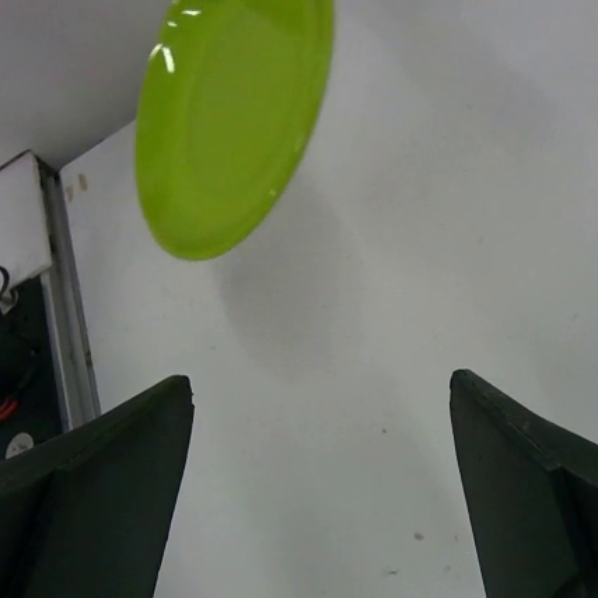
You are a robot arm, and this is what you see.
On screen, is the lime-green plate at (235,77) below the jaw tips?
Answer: No.
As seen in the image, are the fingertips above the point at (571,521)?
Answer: Yes.
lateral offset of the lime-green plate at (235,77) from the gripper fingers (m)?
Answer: 0.044 meters to the left.
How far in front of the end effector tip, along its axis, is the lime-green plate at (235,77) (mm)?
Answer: 177 millimeters.
